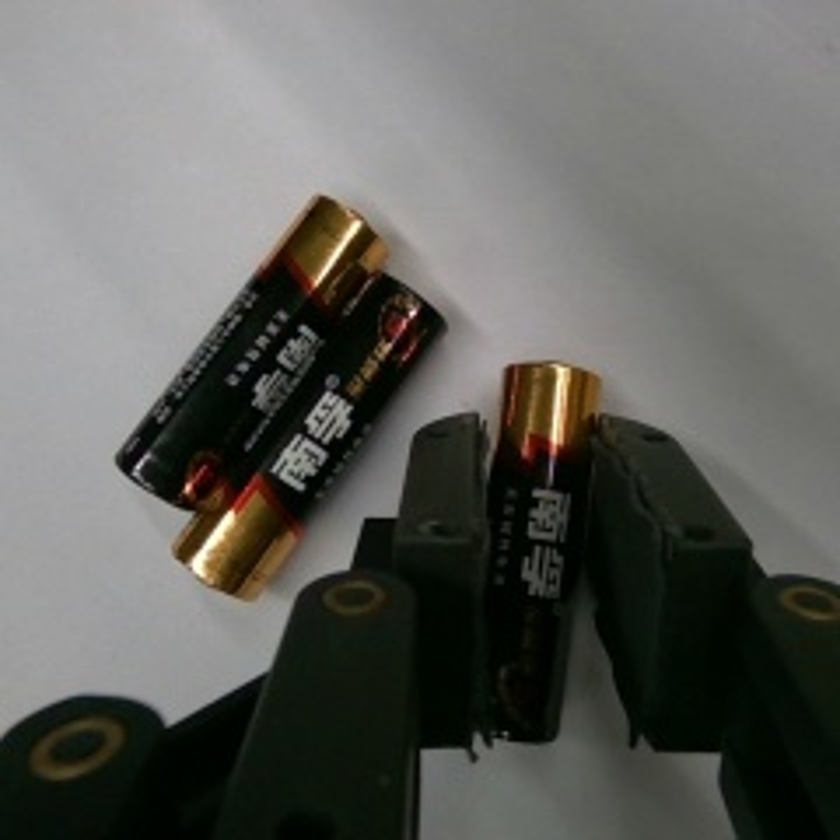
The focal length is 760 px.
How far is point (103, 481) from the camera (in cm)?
12.1
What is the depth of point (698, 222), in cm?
11.9
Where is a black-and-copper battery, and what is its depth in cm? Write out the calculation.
Position in the image: (201, 432)
Edges: (154, 495), (362, 222)
Span in the image = sqrt((362 - 154)**2 + (495 - 222)**2) = 343 px
Real span ~ 4.8 cm
Depth = focal length * real span / span in the image = 760 * 4.8 / 343 = 10.6 cm
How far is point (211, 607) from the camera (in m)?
0.12
